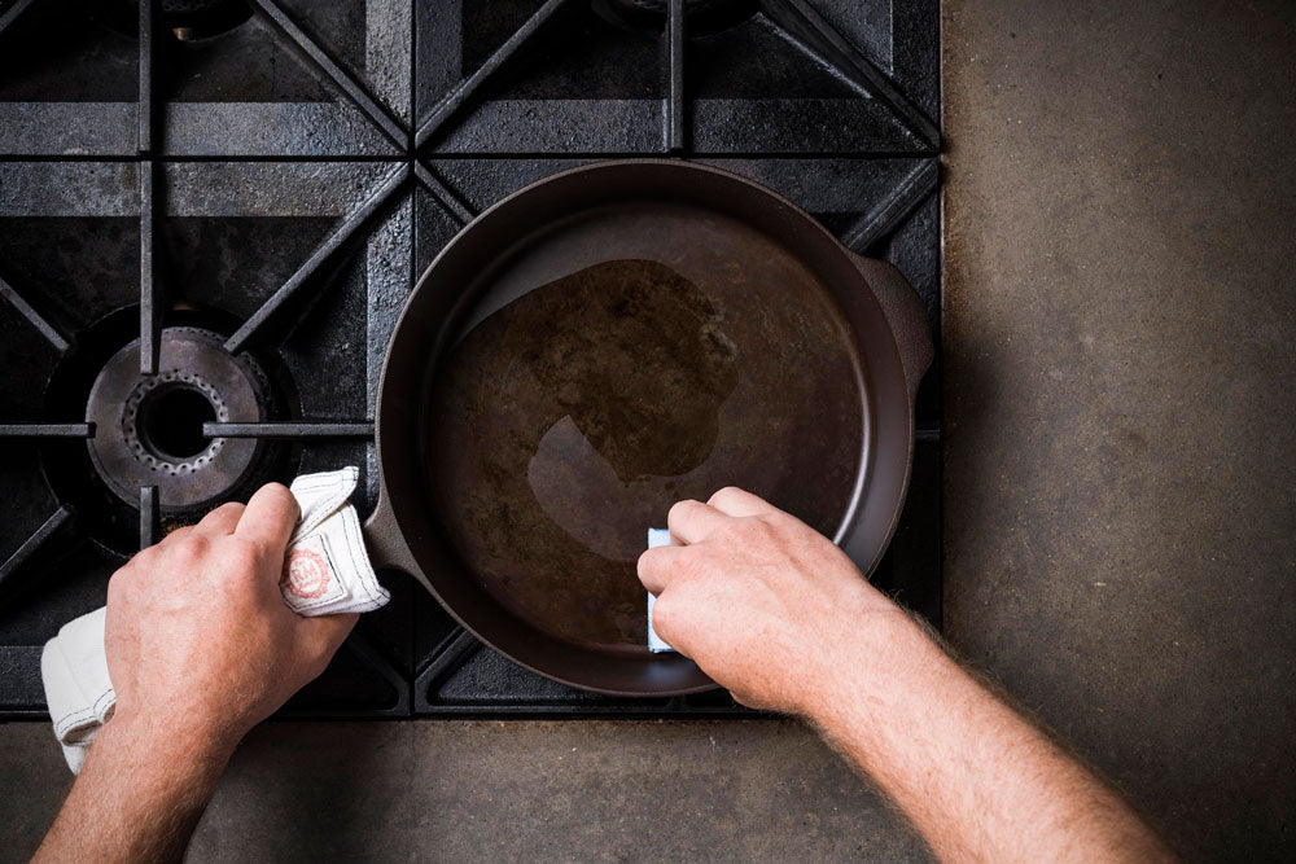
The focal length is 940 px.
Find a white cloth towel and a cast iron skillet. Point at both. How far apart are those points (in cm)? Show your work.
White cloth towel: at (302, 587), depth ≈ 48.9 cm
Cast iron skillet: at (454, 303), depth ≈ 57.2 cm
Offset in the image plane ≈ 17.0 cm
Depth offset = 57.2 - 48.9 = 8.3 cm
Total distance = √(offset in the image plane² + depth offset²) = √(17.0² + 8.3²) = 18.9 cm
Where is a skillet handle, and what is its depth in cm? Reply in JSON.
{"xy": [901, 318], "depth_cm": 50.6}
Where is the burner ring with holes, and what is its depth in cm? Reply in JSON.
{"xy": [175, 421], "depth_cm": 59.7}
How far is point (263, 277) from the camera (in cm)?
57.3
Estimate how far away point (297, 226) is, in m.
0.557
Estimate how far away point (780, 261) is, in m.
0.571
